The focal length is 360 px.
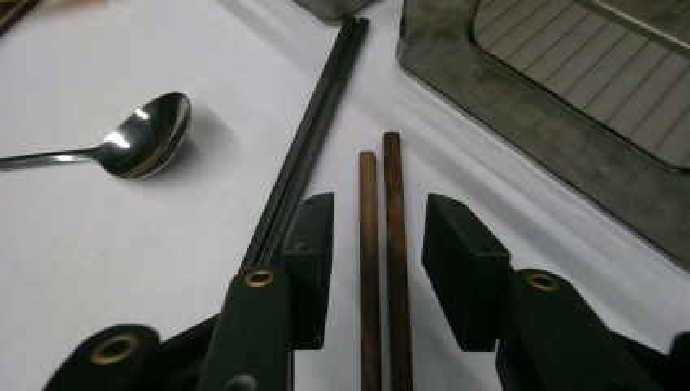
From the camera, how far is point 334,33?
18.0 cm

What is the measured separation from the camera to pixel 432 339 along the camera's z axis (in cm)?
11.3

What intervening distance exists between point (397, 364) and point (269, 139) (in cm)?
9.9

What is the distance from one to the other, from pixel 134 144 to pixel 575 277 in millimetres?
170

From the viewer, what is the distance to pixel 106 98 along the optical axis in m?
0.166

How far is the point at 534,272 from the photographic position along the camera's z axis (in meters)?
0.067

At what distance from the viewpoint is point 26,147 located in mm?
154

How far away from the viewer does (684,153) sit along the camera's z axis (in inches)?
5.57

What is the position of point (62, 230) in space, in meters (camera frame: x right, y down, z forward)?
(-0.108, 0.013, 0.135)

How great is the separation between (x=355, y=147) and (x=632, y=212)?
0.103 meters

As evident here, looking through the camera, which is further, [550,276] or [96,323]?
[96,323]

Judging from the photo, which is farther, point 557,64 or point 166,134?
point 557,64

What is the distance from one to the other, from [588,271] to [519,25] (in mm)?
125

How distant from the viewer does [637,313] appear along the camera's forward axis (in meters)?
0.118

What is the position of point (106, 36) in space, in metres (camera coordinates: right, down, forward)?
(-0.127, -0.085, 0.187)

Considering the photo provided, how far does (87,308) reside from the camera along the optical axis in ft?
0.394

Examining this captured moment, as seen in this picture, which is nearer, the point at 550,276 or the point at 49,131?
the point at 550,276
